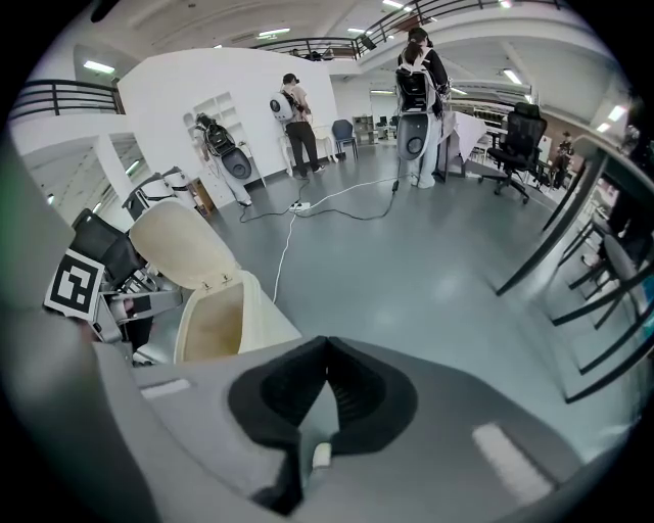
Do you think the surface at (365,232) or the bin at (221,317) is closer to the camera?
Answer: bin at (221,317)
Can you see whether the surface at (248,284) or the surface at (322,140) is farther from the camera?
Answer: surface at (322,140)
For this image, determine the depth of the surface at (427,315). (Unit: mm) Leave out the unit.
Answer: 569
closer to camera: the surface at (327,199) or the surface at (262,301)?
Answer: surface at (262,301)
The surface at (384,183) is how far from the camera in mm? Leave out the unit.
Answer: 1604
